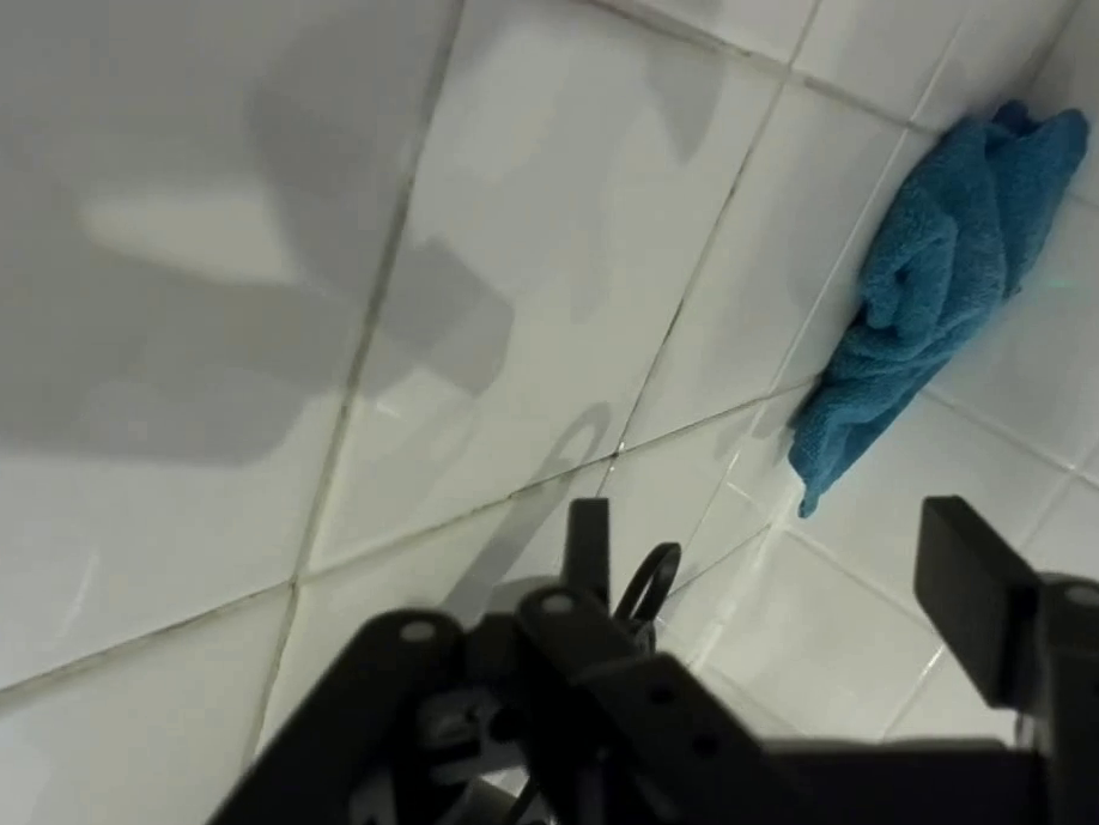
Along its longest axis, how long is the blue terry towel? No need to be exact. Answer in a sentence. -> The maximum extent of the blue terry towel is roughly 19 cm.
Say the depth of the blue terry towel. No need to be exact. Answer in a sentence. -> Along the camera's viewing axis, the blue terry towel is 35 cm out.
